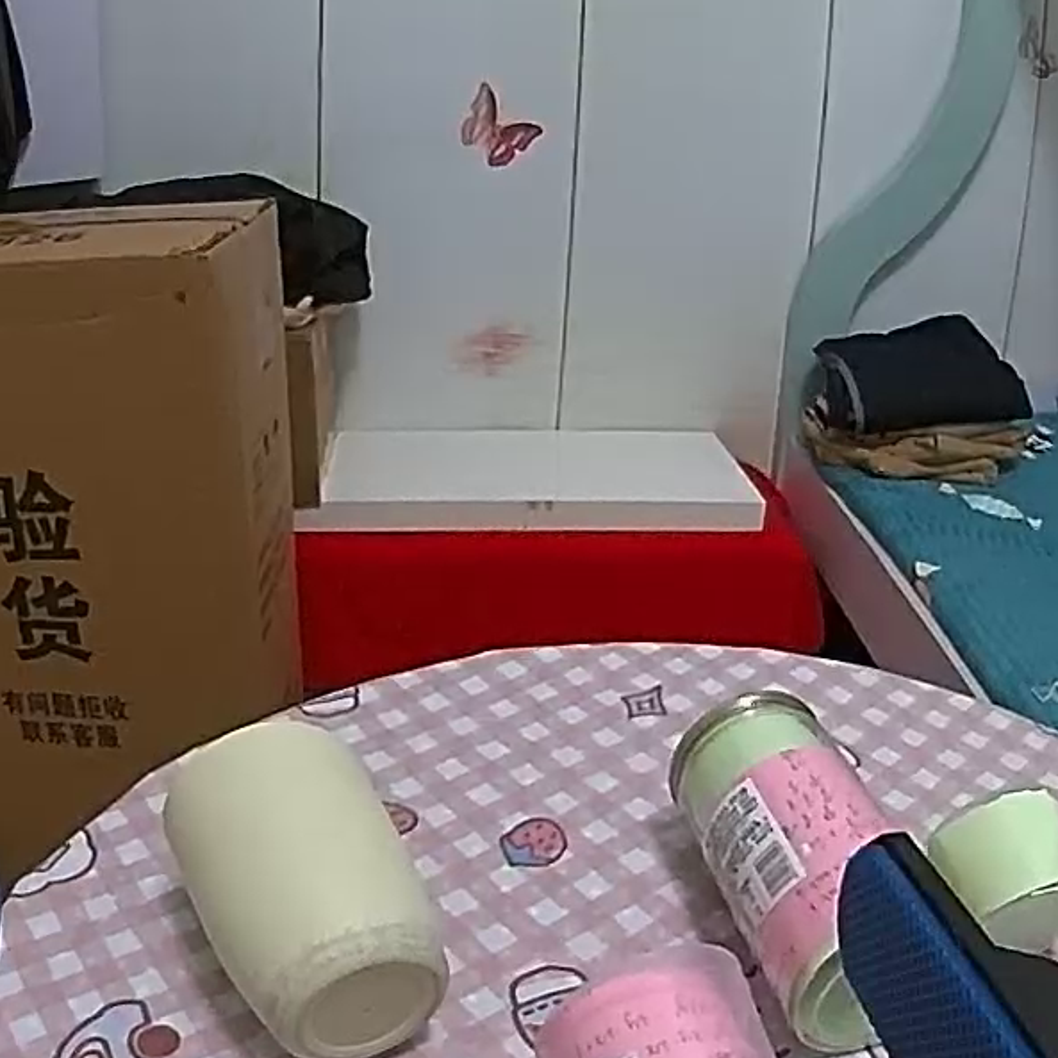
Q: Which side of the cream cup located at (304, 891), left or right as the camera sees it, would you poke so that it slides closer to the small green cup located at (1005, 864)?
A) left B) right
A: A
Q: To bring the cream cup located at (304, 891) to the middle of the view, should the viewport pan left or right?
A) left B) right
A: A
